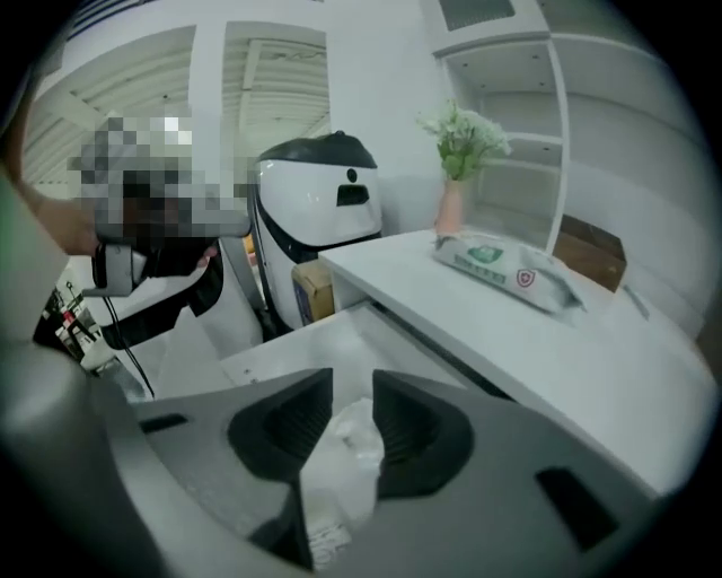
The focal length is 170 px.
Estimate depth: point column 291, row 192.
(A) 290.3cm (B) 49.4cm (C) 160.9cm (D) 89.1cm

(B)

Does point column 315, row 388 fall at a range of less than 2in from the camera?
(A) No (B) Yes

(A)

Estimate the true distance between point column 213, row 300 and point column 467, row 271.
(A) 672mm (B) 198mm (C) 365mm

(A)

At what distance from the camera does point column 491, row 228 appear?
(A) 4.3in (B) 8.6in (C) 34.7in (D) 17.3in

(D)

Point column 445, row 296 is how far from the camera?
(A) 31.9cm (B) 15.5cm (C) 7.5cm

(B)

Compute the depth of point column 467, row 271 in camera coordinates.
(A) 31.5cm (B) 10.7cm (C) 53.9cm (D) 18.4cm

(D)

